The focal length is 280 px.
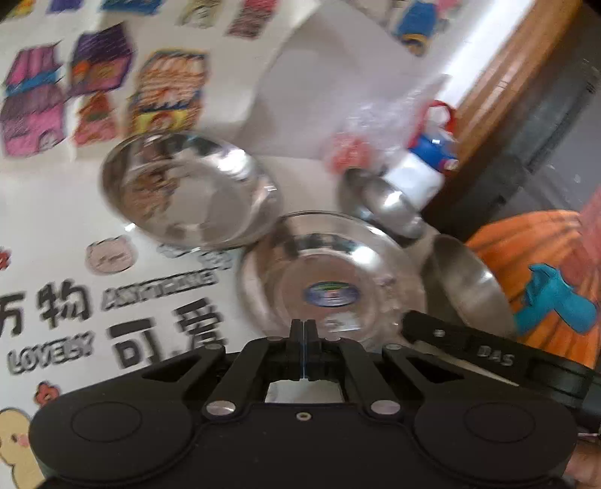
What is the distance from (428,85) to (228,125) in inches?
11.45

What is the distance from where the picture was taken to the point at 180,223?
21.4 cm

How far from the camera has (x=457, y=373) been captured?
0.071 meters

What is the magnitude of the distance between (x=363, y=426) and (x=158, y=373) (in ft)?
0.198

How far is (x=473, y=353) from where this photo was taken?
0.418ft

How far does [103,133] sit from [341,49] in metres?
0.294

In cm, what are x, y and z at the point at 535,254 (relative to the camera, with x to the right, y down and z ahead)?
(58.0, -1.0, 52.2)

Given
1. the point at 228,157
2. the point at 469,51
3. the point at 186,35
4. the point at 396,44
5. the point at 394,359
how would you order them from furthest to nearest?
the point at 469,51, the point at 396,44, the point at 228,157, the point at 186,35, the point at 394,359

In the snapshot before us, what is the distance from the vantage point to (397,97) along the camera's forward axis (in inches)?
16.18

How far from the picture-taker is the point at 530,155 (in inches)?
18.87

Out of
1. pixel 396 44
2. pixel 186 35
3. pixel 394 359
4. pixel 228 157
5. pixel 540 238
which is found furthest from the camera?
pixel 540 238

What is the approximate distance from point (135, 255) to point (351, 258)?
202 millimetres

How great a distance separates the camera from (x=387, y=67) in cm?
34.3

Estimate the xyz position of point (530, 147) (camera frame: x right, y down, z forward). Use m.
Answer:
(0.557, -0.272, 0.474)

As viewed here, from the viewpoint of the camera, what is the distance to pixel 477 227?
2.076ft

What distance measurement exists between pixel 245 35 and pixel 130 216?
0.208m

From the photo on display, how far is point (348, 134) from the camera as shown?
37.5 cm

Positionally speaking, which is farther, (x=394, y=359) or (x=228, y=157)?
(x=228, y=157)

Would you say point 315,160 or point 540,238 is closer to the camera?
point 315,160

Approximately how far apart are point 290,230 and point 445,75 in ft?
1.167

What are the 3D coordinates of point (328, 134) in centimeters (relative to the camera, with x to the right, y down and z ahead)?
(4.0, -19.3, 40.5)

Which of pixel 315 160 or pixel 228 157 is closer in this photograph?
pixel 228 157

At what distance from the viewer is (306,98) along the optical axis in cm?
33.0
